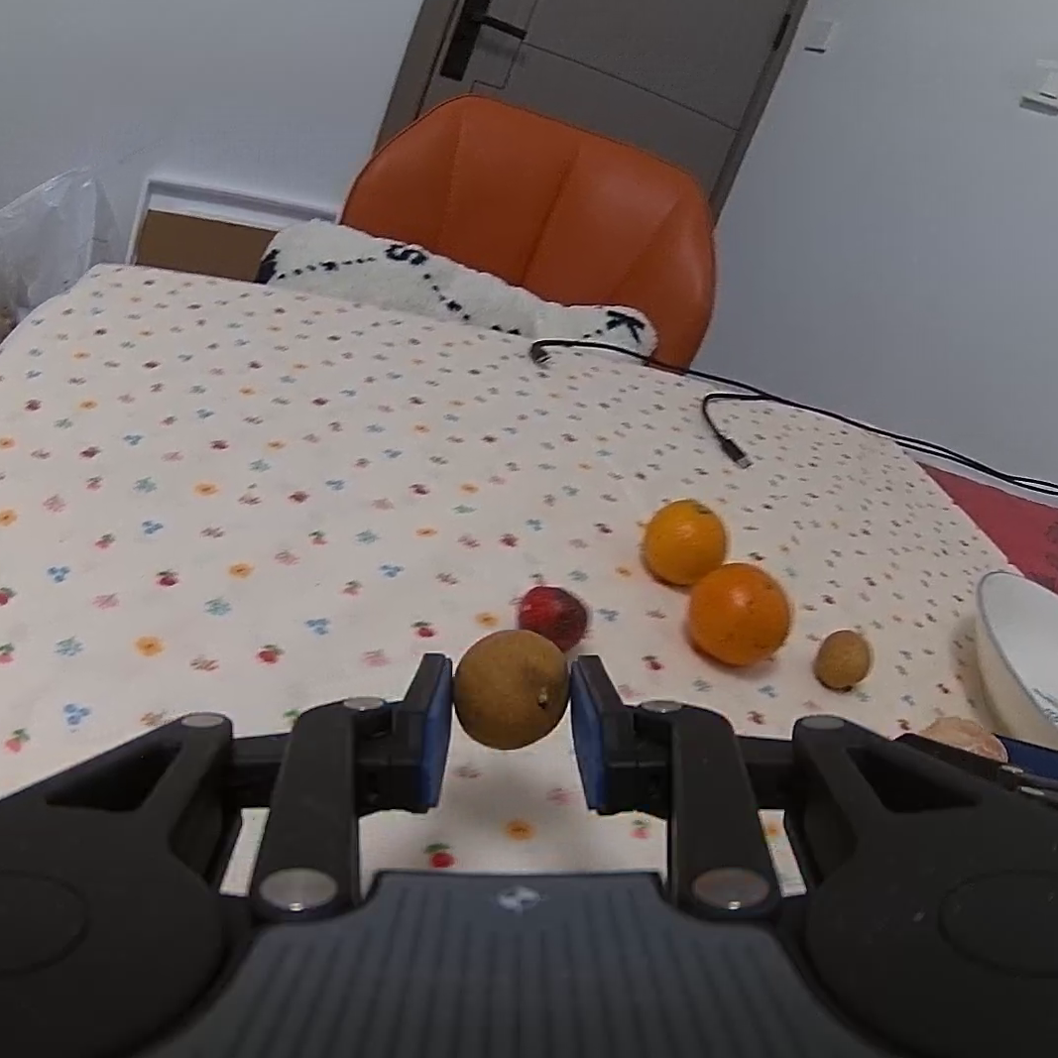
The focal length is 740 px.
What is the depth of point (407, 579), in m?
0.271
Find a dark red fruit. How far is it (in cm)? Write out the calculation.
Pixel: (552, 604)
Endpoints: (522, 598), (586, 632)
Size in pixels = √((586 - 522)² + (632 - 598)²) = 72 px
Real size ≈ 2.6 cm
Distance from the camera = focal length · real size / size in pixels = 740 · 2.6 / 72 = 26.7 cm
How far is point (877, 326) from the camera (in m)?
1.289
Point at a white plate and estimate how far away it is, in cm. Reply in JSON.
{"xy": [1037, 644], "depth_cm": 38.0}
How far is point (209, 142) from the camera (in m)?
1.404
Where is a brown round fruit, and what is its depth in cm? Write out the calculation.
Pixel: (509, 697)
Endpoints: (510, 630), (510, 749)
Size in pixels = 749 - 630 = 119 px
Real size ≈ 2.5 cm
Distance from the camera = focal length · real size / size in pixels = 740 · 2.5 / 119 = 15.5 cm
